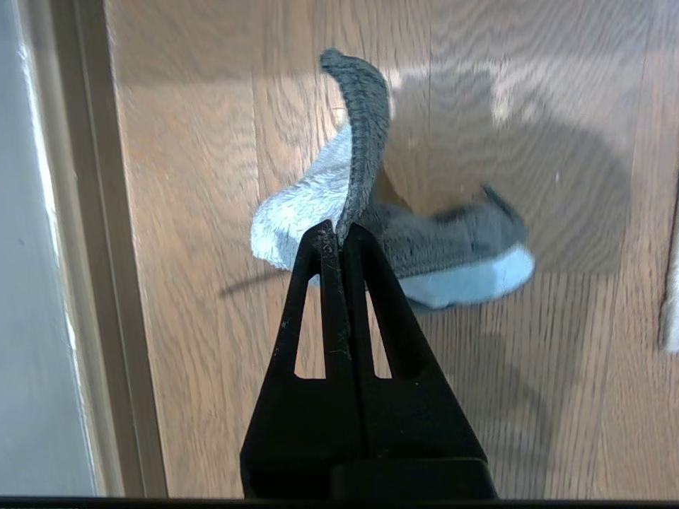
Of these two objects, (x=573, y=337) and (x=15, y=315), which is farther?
(x=573, y=337)

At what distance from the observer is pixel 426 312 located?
1.163 ft

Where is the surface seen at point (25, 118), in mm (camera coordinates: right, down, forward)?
(-200, -87, 278)

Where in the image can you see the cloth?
[411,247]

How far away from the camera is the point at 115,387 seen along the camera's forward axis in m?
0.359

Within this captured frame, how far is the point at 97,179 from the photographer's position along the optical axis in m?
0.335

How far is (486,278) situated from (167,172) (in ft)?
0.837

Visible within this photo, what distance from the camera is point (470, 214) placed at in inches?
13.15

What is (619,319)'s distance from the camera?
13.31 inches

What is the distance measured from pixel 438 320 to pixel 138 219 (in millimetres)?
255

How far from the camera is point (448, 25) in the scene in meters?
0.307

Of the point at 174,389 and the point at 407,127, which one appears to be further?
the point at 174,389

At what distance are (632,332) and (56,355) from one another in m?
0.407

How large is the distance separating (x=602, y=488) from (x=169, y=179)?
1.368ft

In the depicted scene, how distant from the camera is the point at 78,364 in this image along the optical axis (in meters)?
0.327

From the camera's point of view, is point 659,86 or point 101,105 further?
point 101,105

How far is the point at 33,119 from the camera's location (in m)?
0.283

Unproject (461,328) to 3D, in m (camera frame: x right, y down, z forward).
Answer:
(0.091, 0.056, 0.357)
